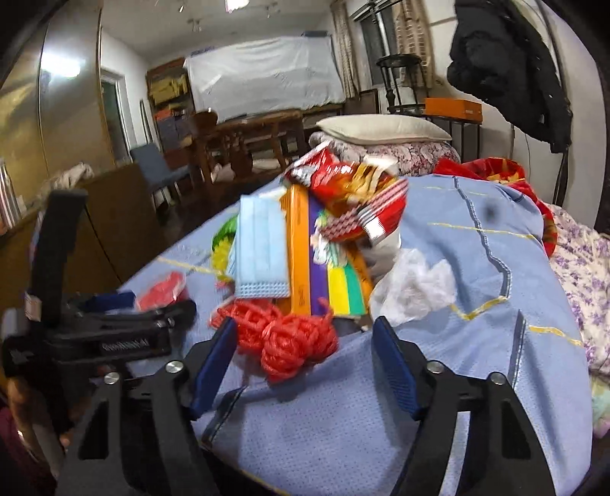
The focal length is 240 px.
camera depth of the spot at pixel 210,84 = 2.16 m
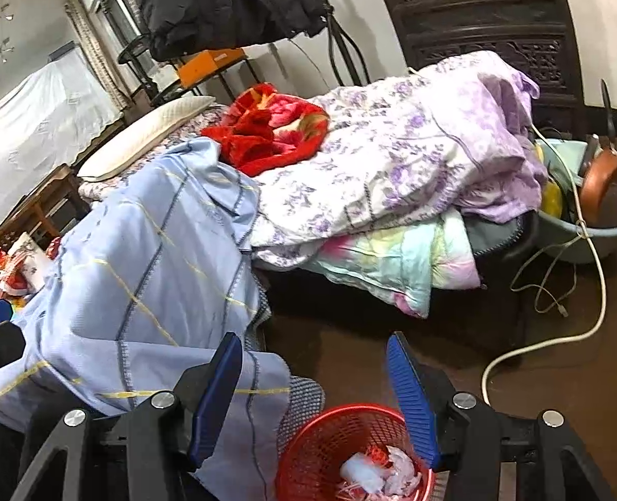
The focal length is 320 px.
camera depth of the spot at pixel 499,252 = 0.32 m
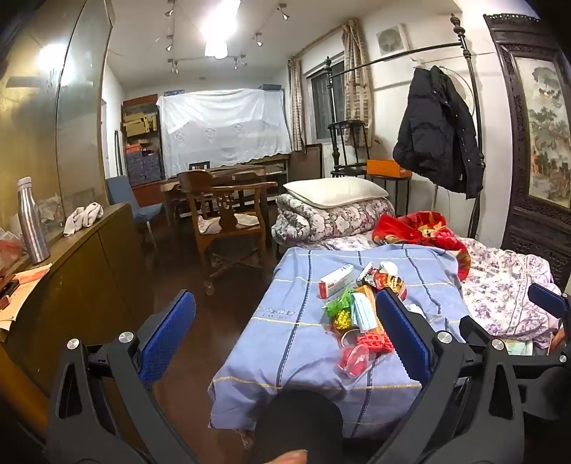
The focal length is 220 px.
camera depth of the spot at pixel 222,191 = 1.12 m
